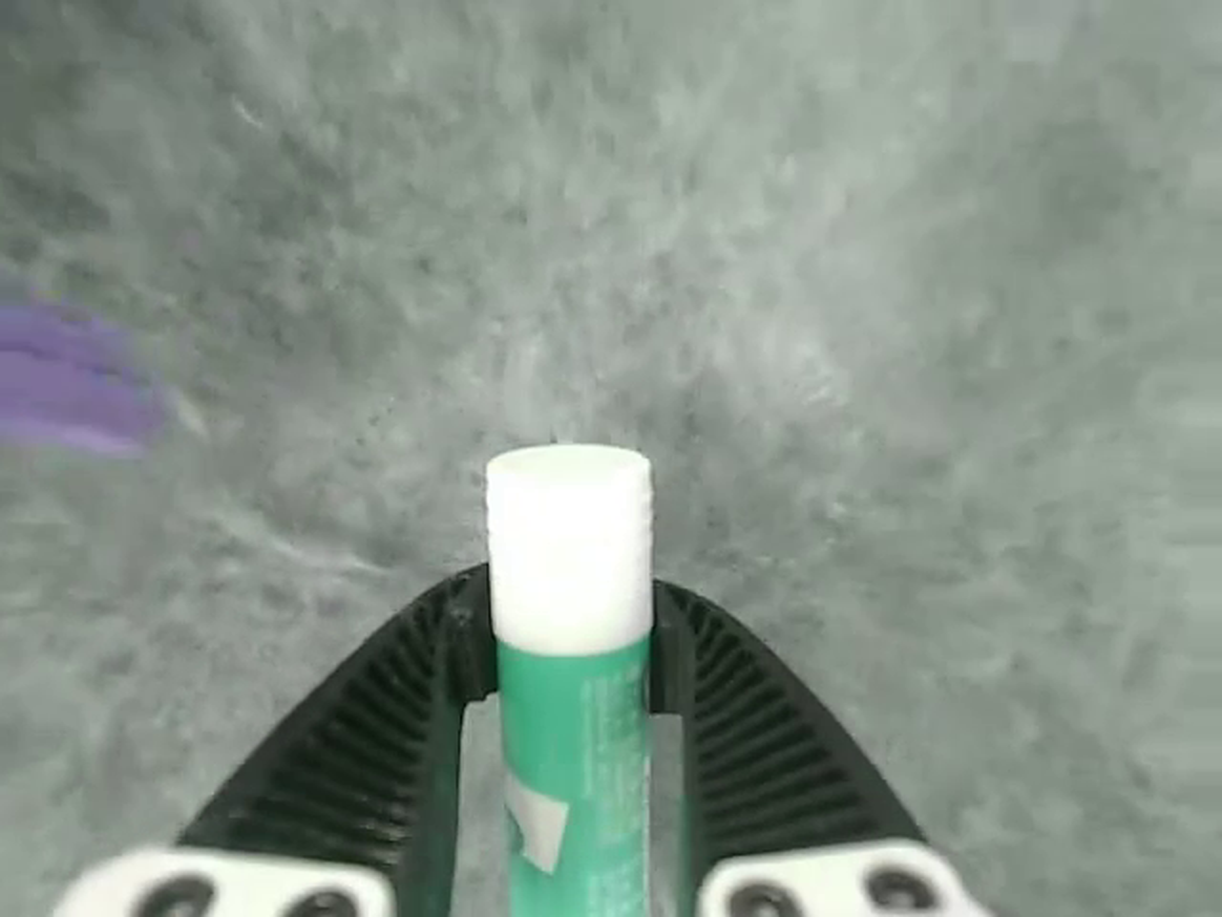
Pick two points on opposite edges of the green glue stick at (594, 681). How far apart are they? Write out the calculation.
True size ≈ 2.0 cm
Edge pixels: (501, 681), (646, 681)
Size in pixels = 646 − 501 = 145 px
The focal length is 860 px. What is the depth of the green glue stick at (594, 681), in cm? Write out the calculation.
Depth = focal length × true size / size in pixels = 860 × 2.0 / 145 = 11.9 cm
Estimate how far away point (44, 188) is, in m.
0.14
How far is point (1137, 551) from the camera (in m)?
0.17
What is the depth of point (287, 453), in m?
0.14
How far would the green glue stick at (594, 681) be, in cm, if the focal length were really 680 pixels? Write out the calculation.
Depth = focal length × true size / size in pixels = 680 × 2.0 / 145 = 9.4 cm
